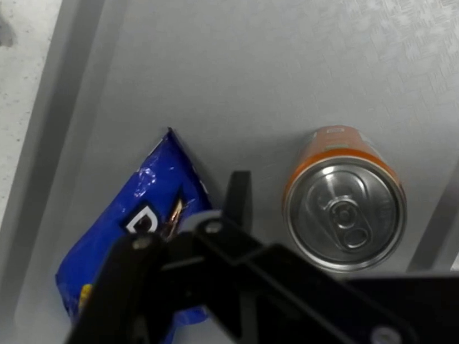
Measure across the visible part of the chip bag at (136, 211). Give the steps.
Physical span ≈ 12.1 cm
Endpoints: (55, 279), (192, 166)
Apparent span = √((192 − 55)² + (279 − 166)²) = 178 px
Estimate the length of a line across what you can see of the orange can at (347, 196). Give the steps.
Physical span ≈ 5.4 cm
Endpoints: (294, 240), (387, 165)
Apparent span = √((387 − 294)² + (240 − 165)²) = 119 px
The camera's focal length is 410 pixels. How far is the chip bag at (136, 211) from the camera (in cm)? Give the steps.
Depth = focal length × physical span / apparent span = 410 × 12.1 / 178 = 27.9 cm
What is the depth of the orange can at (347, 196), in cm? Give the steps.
Depth = focal length × physical span / apparent span = 410 × 5.4 / 119 = 18.6 cm
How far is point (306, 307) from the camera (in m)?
0.076
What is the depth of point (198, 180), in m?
0.266
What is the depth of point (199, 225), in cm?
11.3
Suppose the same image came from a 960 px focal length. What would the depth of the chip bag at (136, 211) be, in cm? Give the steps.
Depth = focal length × physical span / apparent span = 960 × 12.1 / 178 = 65.3 cm
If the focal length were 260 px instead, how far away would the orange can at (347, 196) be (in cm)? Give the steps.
Depth = focal length × physical span / apparent span = 260 × 5.4 / 119 = 11.8 cm
